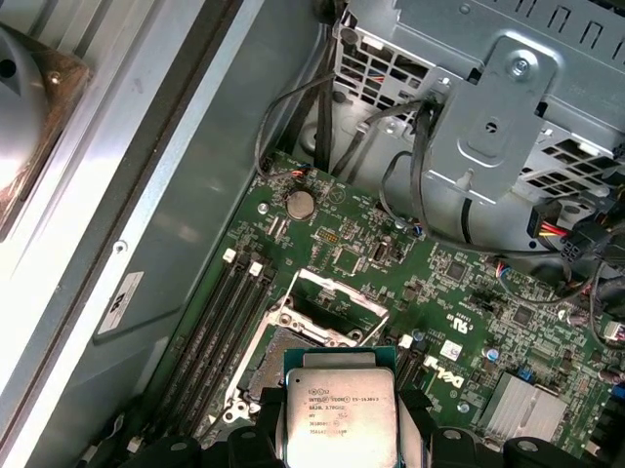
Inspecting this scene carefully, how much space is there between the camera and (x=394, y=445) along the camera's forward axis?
139mm

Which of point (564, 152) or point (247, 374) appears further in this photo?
point (247, 374)

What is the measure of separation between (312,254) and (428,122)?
0.121 m

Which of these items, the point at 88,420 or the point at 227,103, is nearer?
the point at 227,103

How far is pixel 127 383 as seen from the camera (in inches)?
10.06

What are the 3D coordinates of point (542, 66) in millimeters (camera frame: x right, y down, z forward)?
(121, -91, 201)

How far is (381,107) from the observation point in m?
0.287

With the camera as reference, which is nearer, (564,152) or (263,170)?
(564,152)

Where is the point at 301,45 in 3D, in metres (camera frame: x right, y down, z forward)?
(-0.007, -0.124, 0.244)

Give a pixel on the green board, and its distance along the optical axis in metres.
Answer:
[459, 293], 0.280 metres

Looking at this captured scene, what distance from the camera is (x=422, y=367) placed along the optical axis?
274mm

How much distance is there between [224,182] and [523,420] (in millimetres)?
260

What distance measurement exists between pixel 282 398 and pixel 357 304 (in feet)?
0.483

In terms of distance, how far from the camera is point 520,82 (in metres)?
0.201

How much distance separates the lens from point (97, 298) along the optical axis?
0.134m

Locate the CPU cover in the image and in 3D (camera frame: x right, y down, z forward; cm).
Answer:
[337,293], at (1.8, 4.0, 28.1)

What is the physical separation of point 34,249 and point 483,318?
1.139 ft

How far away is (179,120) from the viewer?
0.136 metres

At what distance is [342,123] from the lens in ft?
0.988
